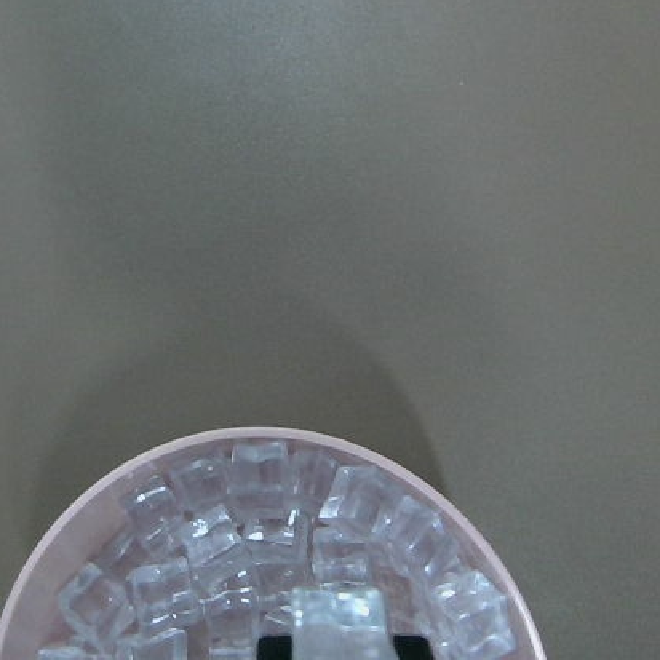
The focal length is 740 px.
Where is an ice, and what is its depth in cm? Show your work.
Location: (166, 603)
Edges: (133, 604), (190, 589)
Size in the image = sqrt((190 - 133)^2 + (604 - 589)^2) = 59 px
True size: about 2.4 cm
Distance = focal length * true size / size in the image = 740 * 2.4 / 59 = 30.1 cm
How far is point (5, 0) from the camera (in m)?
0.399
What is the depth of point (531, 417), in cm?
35.3
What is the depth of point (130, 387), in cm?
37.2
